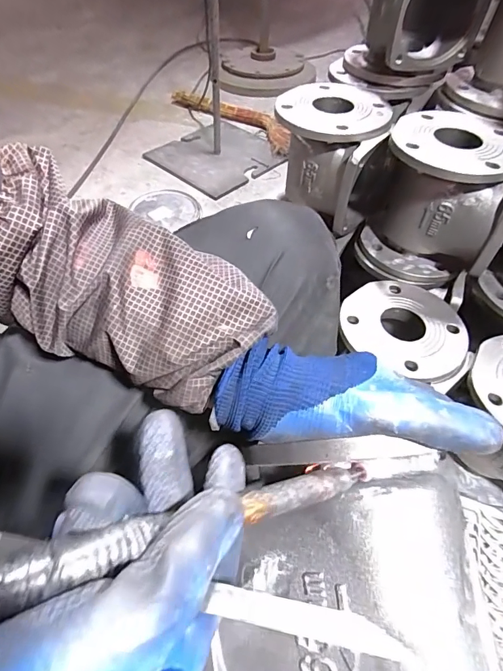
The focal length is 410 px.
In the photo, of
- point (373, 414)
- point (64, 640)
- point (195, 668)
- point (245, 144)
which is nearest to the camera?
point (64, 640)

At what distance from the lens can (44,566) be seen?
0.155 m

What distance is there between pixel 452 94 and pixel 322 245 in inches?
19.69

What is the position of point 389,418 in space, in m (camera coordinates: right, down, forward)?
(0.074, 0.044, 0.234)

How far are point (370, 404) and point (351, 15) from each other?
267.8 cm

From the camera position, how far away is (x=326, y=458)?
0.821 ft

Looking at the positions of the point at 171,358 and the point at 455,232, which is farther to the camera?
the point at 455,232

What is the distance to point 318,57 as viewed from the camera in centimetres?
171.0

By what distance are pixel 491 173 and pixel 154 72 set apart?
176.5 centimetres

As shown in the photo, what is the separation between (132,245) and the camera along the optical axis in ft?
0.859

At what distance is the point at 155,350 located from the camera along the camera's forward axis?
0.252 m

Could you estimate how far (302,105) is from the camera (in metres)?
0.627

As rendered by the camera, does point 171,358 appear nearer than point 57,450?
Yes

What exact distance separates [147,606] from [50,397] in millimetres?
193

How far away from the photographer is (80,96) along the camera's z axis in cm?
153.6

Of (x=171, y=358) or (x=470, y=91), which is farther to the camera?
(x=470, y=91)

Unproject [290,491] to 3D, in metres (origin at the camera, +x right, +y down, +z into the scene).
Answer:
(0.021, 0.084, 0.233)

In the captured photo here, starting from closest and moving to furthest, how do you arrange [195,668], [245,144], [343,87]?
[195,668] < [343,87] < [245,144]

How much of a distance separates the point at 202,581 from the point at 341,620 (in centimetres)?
5.7

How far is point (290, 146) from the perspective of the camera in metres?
1.244

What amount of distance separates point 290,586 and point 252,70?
5.690ft

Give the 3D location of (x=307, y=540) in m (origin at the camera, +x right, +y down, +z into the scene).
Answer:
(0.035, 0.132, 0.283)

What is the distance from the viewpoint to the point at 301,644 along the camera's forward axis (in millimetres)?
266
